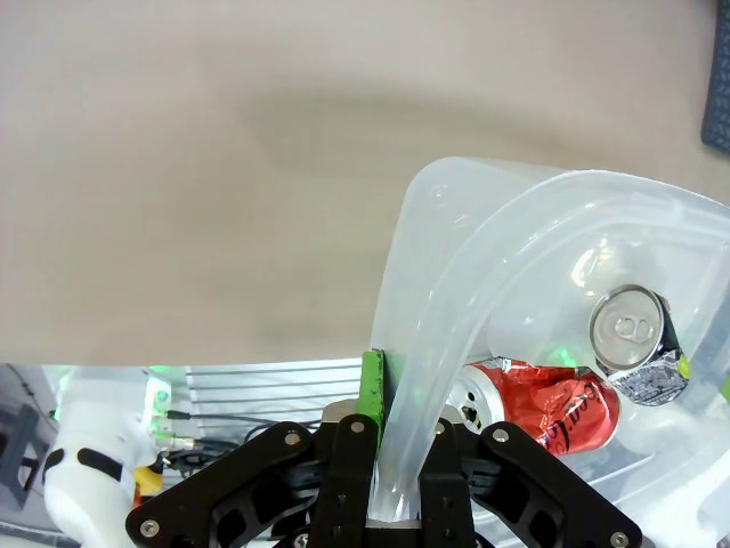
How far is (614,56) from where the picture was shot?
12.12 inches

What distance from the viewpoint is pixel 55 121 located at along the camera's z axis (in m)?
0.236

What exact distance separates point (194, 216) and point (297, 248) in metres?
0.090

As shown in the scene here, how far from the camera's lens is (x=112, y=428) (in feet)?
1.378

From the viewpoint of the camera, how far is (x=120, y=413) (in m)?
0.448

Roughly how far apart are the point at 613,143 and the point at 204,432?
27.27 inches

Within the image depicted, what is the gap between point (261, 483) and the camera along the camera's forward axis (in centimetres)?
9.1

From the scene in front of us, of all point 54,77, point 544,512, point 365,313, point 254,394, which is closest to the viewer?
point 544,512

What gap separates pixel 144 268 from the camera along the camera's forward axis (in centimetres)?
31.8

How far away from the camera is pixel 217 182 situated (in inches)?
11.74

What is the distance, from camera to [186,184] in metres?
0.293

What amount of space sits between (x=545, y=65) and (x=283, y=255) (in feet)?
0.930

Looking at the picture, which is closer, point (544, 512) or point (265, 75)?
point (544, 512)

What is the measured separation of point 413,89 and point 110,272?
0.963 ft

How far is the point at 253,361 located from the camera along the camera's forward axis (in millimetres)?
396

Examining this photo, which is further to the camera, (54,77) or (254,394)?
(254,394)

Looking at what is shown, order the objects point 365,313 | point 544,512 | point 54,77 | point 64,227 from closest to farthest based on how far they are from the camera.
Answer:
point 544,512 < point 54,77 < point 64,227 < point 365,313

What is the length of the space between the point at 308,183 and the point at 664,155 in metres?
0.409

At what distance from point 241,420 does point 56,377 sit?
303 mm

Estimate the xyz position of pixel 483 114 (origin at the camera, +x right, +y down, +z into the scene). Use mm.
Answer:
(99, -138, 318)

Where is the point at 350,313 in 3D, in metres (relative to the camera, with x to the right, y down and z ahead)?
(-0.014, 0.032, 0.391)

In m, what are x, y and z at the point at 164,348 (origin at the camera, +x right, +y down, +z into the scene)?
(-0.193, 0.066, 0.364)

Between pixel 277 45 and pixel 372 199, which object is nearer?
pixel 277 45
